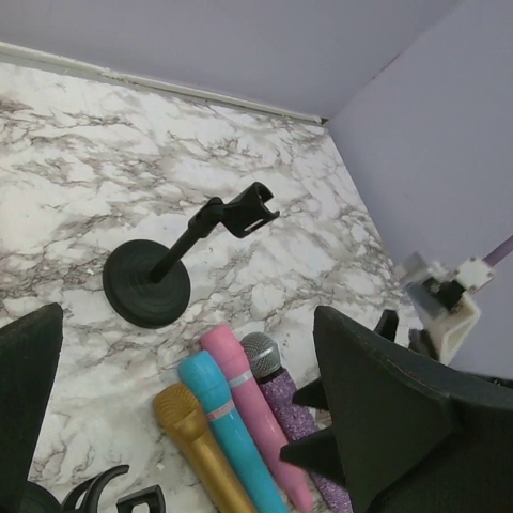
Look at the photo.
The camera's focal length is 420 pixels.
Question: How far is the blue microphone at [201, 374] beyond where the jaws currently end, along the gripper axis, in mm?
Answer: Roughly 116 mm.

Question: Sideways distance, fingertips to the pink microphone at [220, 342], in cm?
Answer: Right by 2.3 cm.

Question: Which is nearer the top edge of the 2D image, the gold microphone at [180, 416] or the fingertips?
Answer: The fingertips.

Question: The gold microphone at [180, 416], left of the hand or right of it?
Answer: Left.

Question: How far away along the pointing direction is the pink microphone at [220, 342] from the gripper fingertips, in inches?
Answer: Roughly 6.3 in.

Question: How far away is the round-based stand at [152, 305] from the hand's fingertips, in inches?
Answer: Roughly 13.6 in.

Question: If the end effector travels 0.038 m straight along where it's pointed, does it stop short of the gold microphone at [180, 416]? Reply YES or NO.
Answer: YES.

